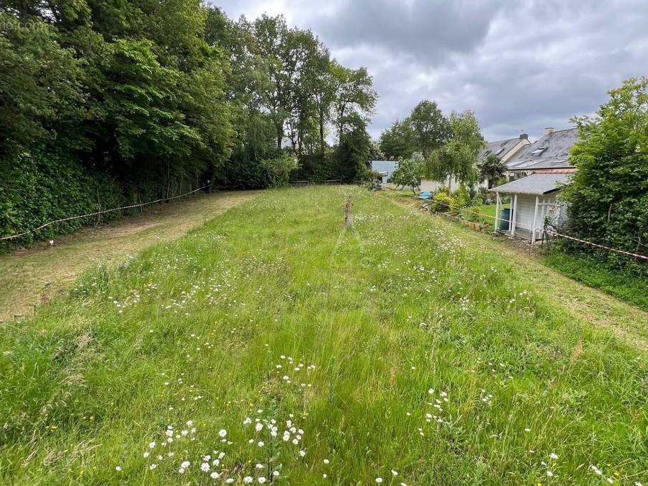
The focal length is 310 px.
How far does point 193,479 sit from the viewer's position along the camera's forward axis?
216 cm

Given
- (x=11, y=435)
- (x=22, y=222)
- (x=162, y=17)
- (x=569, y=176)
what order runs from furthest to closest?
(x=162, y=17)
(x=569, y=176)
(x=22, y=222)
(x=11, y=435)

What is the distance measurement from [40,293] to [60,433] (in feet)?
14.6

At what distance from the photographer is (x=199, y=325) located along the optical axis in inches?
172

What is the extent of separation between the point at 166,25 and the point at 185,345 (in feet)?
53.3

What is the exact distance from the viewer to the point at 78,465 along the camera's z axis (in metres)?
2.31

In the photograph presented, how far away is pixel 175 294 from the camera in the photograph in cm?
551

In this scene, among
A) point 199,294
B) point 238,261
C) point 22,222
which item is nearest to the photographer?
point 199,294

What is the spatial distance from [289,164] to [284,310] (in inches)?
1138

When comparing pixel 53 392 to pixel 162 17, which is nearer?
pixel 53 392

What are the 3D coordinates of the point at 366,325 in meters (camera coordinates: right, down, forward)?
(0.62, 1.16, 4.38)

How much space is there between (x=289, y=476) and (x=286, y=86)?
128ft

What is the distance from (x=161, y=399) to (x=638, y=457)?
404cm

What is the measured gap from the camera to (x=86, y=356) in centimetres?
345

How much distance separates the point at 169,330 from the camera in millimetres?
4252

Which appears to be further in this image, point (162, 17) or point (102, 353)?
point (162, 17)

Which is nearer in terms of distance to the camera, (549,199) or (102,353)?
(102,353)

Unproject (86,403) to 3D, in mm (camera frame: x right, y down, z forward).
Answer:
(-2013, 1379, 2885)

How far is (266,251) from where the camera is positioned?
832cm

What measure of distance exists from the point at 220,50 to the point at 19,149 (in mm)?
12648

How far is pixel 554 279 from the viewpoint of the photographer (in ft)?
26.8

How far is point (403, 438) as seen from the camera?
2.49 metres

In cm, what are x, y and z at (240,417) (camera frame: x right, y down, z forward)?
(-69, 147, 272)
